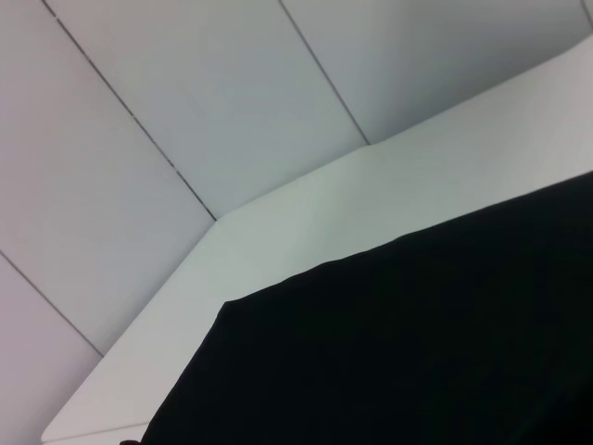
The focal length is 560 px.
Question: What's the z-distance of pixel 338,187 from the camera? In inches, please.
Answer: 35.6 in or so.

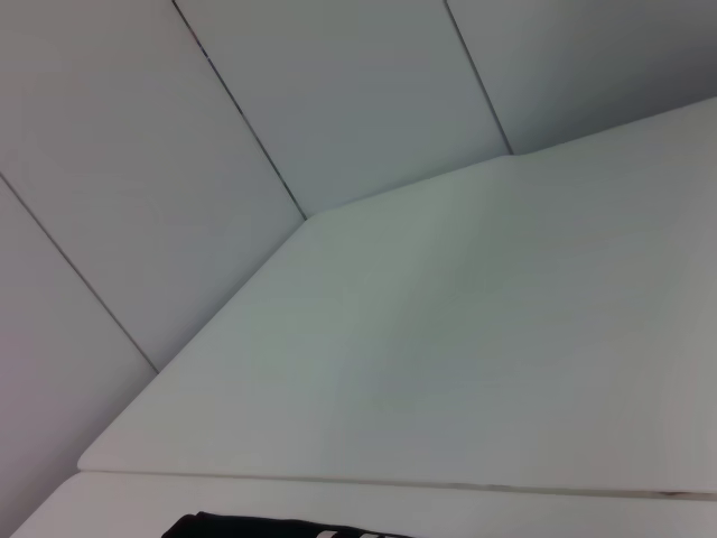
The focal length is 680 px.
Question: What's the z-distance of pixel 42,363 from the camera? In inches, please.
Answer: 33.5 in or so.

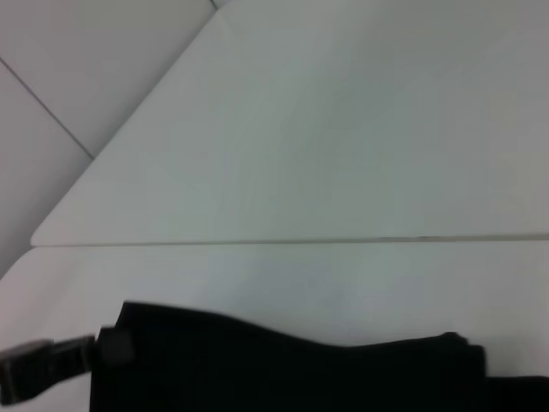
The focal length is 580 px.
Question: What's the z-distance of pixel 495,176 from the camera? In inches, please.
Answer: 16.3 in or so.

